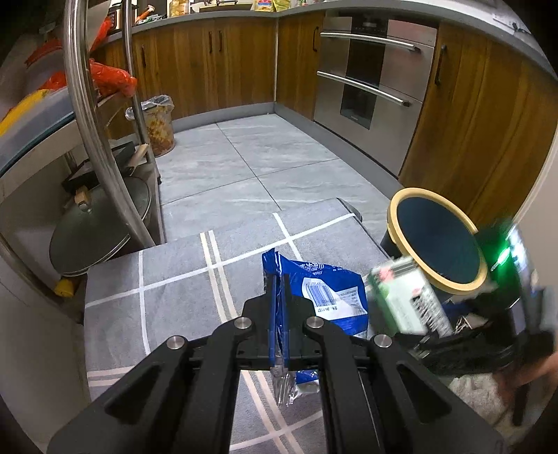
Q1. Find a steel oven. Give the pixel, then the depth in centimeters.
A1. <370, 80>, 63.2 centimeters

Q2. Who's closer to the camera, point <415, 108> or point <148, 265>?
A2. Point <148, 265>.

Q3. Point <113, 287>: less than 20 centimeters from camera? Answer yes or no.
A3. No.

